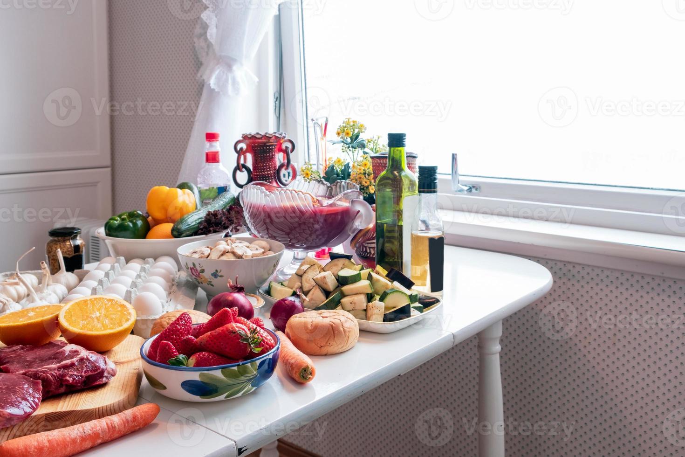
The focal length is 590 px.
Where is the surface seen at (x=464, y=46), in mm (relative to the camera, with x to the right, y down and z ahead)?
(331, -491, 1596)

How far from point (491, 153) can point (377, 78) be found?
44 cm

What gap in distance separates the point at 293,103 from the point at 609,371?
50.8 inches

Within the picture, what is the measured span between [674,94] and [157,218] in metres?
1.17

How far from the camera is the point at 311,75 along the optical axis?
6.58 ft

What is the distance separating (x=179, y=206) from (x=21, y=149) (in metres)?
1.22

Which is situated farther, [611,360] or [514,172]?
[514,172]

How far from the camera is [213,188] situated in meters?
1.47

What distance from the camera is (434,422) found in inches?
63.4

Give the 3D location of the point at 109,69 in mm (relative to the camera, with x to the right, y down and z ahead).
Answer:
(-952, -651, 2410)

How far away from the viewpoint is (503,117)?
1549mm

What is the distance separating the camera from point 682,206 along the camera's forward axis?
4.30 feet

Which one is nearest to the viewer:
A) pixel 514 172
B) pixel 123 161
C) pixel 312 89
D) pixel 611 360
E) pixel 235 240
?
pixel 235 240

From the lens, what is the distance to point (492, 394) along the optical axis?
112 centimetres

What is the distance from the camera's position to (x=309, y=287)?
0.96 meters

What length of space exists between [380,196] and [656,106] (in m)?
0.72

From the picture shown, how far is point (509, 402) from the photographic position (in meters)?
1.48

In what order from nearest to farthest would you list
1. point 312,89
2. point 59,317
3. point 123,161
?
point 59,317 < point 312,89 < point 123,161

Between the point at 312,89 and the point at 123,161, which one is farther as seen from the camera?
the point at 123,161

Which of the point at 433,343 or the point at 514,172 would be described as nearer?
the point at 433,343

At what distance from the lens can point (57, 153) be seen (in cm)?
226

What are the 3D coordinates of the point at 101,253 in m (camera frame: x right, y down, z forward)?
(-0.77, 0.08, 1.89)

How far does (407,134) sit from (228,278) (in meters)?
0.94
